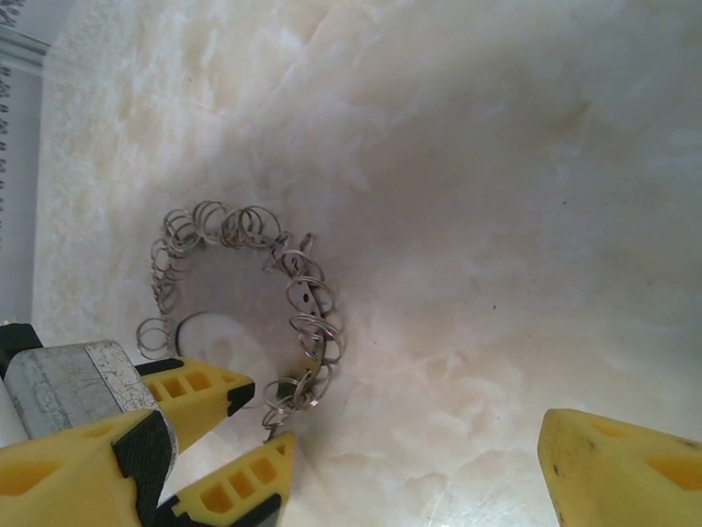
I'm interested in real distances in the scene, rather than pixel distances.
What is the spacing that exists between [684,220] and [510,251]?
46 millimetres

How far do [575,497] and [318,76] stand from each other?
0.196 m

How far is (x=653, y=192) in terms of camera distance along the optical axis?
0.371 ft

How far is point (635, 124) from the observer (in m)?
0.116

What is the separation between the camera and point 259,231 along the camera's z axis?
234mm

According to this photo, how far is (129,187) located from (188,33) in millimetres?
138

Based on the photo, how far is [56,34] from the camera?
645 millimetres

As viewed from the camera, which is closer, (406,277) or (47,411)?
(47,411)

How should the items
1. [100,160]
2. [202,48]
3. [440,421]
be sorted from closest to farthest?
1. [440,421]
2. [202,48]
3. [100,160]

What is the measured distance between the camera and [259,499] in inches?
6.32

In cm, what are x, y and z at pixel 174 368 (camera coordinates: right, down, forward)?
(-7.9, 4.5, 19.3)

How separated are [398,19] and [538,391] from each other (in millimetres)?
152

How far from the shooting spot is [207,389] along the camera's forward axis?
192 millimetres

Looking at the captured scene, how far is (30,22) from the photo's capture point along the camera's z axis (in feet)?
2.043

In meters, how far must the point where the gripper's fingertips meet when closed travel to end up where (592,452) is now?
0.046

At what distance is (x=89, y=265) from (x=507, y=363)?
0.441 metres

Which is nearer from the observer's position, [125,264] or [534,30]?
[534,30]

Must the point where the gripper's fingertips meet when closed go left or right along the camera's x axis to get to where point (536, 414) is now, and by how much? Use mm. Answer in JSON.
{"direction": "right", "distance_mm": 56}

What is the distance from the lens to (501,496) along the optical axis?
0.136 meters

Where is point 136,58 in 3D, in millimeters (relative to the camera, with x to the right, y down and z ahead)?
(-191, -186, 380)

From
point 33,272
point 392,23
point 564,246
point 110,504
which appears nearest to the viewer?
point 110,504

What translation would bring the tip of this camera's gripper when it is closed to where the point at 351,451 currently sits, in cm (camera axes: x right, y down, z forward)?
(0.0, 4.2, 8.7)

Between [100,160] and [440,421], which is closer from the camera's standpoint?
[440,421]

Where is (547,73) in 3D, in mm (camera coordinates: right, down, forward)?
(61, -61, 134)

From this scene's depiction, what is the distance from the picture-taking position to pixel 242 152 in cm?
25.1

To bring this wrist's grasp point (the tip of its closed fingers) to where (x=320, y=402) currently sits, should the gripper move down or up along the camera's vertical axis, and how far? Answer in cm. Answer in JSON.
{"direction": "down", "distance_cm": 2.5}

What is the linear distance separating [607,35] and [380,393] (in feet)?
0.463
